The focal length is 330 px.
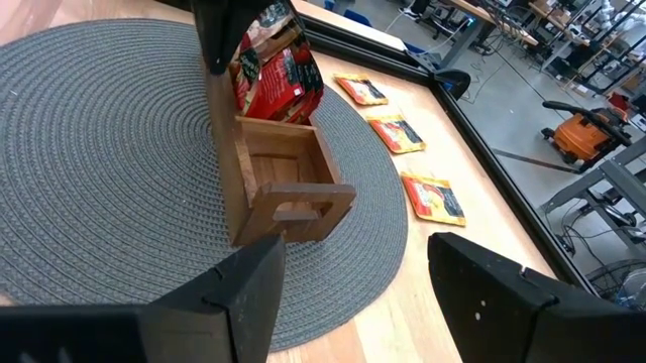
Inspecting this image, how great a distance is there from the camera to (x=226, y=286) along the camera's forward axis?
0.06m

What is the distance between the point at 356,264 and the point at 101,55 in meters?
0.29

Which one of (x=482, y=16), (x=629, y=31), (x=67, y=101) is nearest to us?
(x=67, y=101)

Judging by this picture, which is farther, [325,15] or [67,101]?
[325,15]

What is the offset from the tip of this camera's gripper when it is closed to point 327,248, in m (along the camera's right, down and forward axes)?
(-0.009, 0.036, 0.154)

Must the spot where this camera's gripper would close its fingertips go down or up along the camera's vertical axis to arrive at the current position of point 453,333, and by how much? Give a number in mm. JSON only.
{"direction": "down", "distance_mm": 23}

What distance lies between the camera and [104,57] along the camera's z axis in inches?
11.17

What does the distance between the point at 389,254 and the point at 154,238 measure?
0.613ft

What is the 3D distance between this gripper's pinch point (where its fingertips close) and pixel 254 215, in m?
0.11

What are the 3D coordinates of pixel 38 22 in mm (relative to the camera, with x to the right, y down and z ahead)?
(-245, -135, 276)

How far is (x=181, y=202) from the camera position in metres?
0.23

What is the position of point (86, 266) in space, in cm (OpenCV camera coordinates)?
(-13.3, 4.8, 18.0)

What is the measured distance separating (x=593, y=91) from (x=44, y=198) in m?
5.28

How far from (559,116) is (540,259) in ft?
14.31

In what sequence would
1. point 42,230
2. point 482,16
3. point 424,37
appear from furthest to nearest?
point 424,37 > point 482,16 > point 42,230

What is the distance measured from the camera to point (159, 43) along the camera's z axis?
0.33 meters

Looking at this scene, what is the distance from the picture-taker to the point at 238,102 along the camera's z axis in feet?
0.84

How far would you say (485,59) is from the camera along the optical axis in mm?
4048

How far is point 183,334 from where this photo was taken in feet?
0.14

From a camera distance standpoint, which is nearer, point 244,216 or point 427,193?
point 244,216

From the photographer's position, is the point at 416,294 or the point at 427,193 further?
the point at 427,193

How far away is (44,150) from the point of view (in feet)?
0.69

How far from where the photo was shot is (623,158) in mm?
2045

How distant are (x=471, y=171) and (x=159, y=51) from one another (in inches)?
16.27

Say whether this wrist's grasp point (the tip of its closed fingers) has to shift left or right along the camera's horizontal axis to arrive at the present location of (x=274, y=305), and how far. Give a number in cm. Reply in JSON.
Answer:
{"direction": "left", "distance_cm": 2.4}

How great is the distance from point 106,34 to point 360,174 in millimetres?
279

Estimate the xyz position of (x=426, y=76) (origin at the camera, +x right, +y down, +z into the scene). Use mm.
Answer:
(180, -186, 578)
